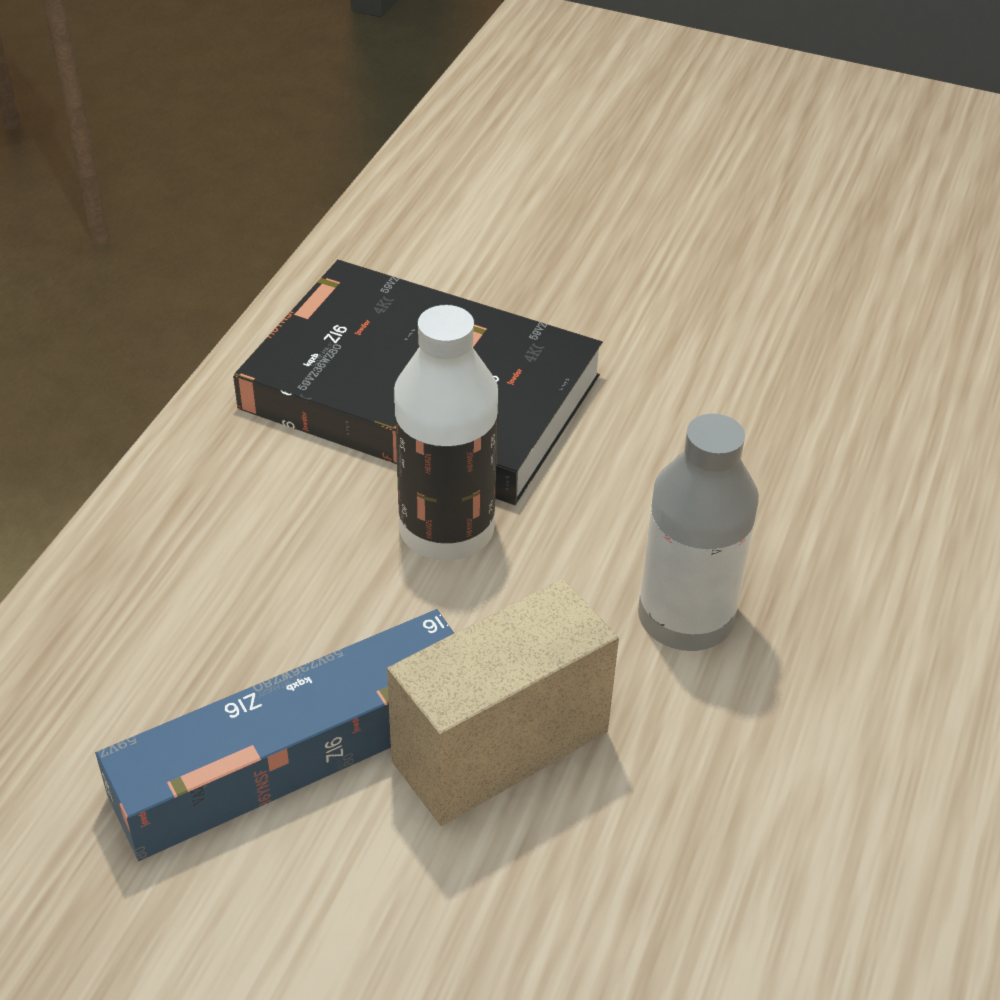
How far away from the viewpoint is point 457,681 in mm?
764

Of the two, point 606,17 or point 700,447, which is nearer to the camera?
point 700,447

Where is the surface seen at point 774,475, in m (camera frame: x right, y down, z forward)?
(0.174, -0.016, 0.987)

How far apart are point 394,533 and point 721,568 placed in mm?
213

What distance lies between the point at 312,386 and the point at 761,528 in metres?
0.296

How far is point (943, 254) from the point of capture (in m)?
1.155

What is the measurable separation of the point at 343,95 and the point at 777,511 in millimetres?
1957

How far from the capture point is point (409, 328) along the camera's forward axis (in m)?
1.036

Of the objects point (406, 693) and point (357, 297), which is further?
point (357, 297)

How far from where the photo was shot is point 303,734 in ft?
2.592

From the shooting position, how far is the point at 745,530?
0.827 metres

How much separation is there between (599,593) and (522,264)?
320mm

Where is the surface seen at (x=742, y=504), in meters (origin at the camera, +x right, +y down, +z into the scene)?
(0.127, 0.002, 0.817)

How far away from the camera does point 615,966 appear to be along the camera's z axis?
29.46 inches

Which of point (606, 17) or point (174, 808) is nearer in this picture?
point (174, 808)

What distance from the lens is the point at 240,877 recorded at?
77.8 cm

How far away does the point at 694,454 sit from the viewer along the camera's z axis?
2.626 ft
